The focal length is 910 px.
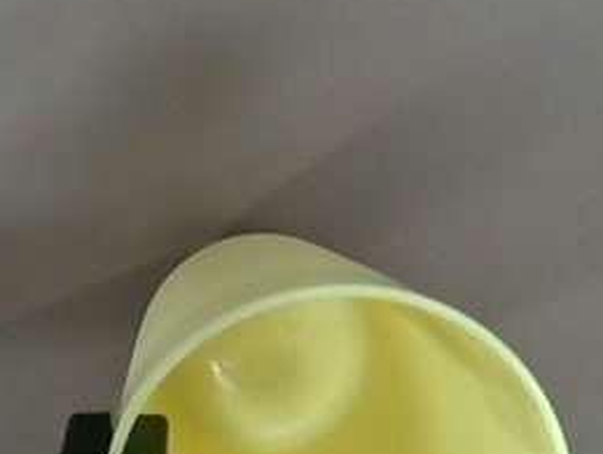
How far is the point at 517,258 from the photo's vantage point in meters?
0.248

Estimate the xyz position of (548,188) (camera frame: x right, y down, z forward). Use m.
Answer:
(0.062, -0.011, 0.243)

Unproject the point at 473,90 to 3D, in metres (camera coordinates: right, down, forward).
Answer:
(0.042, -0.034, 0.228)

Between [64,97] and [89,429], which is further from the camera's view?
[64,97]

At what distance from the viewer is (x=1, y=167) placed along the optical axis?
0.669 feet

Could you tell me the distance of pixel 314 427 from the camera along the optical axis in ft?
0.765

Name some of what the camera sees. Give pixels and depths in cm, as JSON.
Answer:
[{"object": "tilted cup", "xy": [400, 422], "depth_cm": 21.3}]

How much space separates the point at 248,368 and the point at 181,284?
4.0cm

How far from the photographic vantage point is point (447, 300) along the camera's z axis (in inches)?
9.73

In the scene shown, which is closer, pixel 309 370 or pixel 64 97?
pixel 64 97

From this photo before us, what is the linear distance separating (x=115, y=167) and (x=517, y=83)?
0.101 metres

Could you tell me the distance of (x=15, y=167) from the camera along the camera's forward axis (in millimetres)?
205

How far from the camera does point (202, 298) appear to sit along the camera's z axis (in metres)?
0.172

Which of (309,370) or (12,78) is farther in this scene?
(309,370)

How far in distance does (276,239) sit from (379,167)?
33 mm

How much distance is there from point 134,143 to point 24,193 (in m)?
0.028

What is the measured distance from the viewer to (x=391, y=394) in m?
0.219

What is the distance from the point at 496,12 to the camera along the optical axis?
0.731 feet
